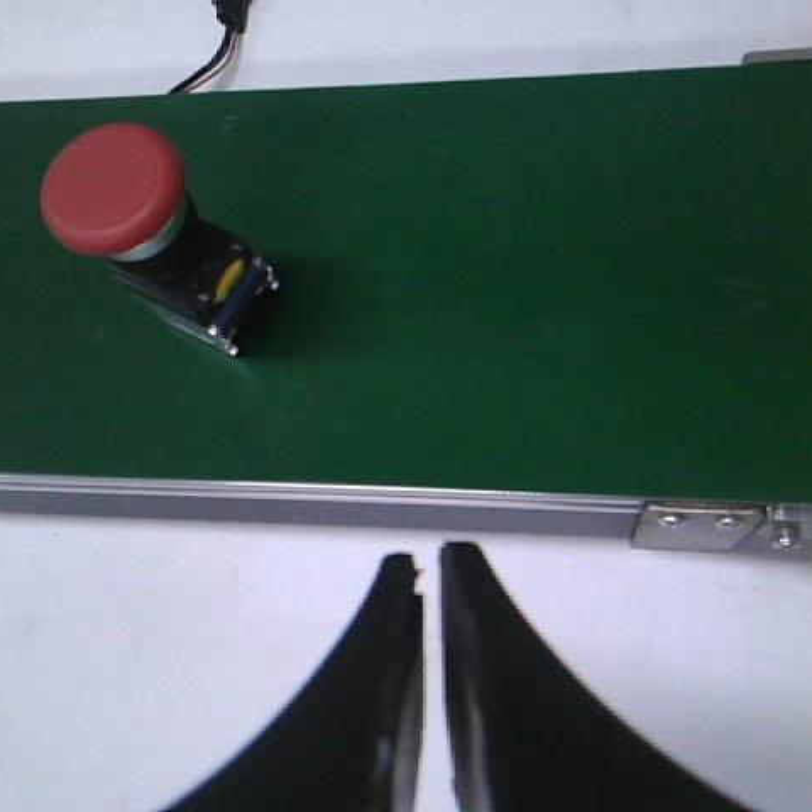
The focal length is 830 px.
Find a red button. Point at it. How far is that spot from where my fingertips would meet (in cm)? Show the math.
Where the fingertips would meet: pixel (444, 615), depth ≈ 11.7 cm
Red button: pixel (114, 185), depth ≈ 20.3 cm
Ahead = object depth - fingertip depth = 20.3 - 11.7 = 8.6 cm
Right of the fingertips ≈ -7.8 cm
Down from the fingertips ≈ -8.1 cm
Distance = √(ahead² + right² + down²) = √(8.6² + (-7.8)² + (-8.1)²) = 14.2 cm
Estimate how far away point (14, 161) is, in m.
0.314
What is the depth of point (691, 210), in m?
0.266
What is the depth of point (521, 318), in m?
0.263
